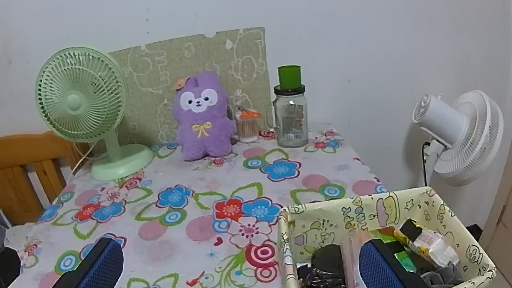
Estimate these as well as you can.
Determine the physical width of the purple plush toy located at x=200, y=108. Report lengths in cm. roughly 12.3 cm
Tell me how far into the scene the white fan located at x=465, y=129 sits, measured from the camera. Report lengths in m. roughly 0.595 m
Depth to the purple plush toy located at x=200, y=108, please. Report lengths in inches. roughly 25.8 in
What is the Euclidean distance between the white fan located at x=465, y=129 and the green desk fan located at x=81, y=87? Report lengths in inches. roughly 36.8 in
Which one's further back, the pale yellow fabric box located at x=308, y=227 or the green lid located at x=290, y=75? the green lid
